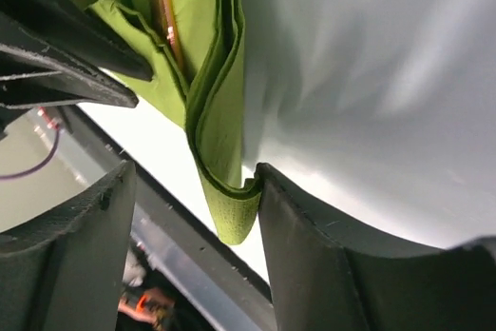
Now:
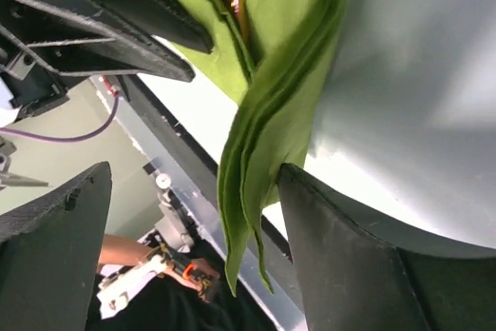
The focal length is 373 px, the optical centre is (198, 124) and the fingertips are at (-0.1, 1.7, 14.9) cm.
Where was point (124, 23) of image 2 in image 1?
[71, 57]
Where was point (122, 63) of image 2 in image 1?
[68, 94]
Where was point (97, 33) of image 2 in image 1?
[44, 67]
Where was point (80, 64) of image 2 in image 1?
[26, 97]
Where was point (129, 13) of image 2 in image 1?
[74, 48]
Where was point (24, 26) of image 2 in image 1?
out of view
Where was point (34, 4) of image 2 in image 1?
out of view
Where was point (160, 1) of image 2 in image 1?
[102, 36]
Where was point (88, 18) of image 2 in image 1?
[36, 54]
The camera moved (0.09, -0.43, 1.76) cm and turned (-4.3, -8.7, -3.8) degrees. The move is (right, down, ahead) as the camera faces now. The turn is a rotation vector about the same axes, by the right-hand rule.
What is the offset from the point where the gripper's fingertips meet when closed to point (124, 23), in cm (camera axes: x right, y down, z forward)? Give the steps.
In image 1: (71, 57)
Lens distortion: small, but the parallax is too slight for a reliable depth
Estimated depth ≈ 14.9 cm
Right of the camera = (x - centre x) × depth / focal length = (124 - 198) × 14.9 / 373 = -3.0 cm
Down from the camera = (y - centre y) × depth / focal length = (23 - 124) × 14.9 / 373 = -4.0 cm
From the fingertips = (right, down, depth) - fingertips = (-3.0, -4.0, 14.9) - (-0.1, 1.7, 14.9) = (-2.9, -5.7, 0.0) cm
Between the fingers? no
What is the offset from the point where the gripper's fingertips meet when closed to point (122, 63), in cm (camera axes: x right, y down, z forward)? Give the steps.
In image 1: (68, 94)
Lens distortion: small
Without the rotation = (68, 94) rotated by (4.3, 8.7, 3.8) degrees = (131, 61)
Disparity in x = 131 - 122 = 9 px, too small to triangulate
Estimated depth ≈ 17.9 cm
Right of the camera = (x - centre x) × depth / focal length = (122 - 198) × 17.9 / 373 = -3.6 cm
Down from the camera = (y - centre y) × depth / focal length = (63 - 124) × 17.9 / 373 = -2.9 cm
From the fingertips = (right, down, depth) - fingertips = (-3.6, -2.9, 17.9) - (-0.1, 1.7, 14.9) = (-3.5, -4.6, 3.0) cm
Between the fingers? no
